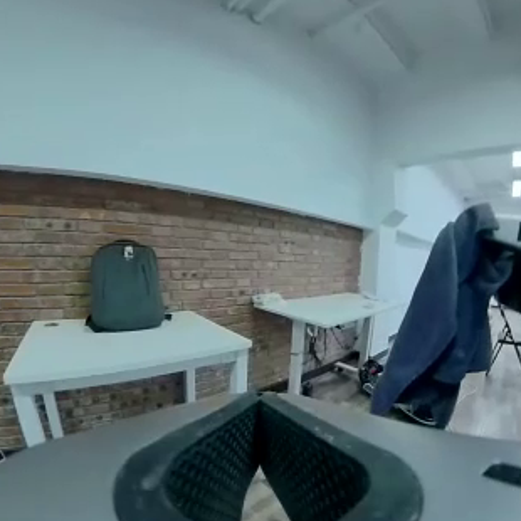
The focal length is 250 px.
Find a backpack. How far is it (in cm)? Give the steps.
Pixel: (126, 288)
Edge pixels: (89, 286), (160, 286)
Apparent span = 160 − 89 = 71 px
Real span ≈ 29.7 cm
Depth = focal length × real span / apparent span = 250 × 29.7 / 71 = 104.6 cm
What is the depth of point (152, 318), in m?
1.008
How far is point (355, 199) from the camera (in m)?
2.142
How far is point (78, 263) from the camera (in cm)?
104.8
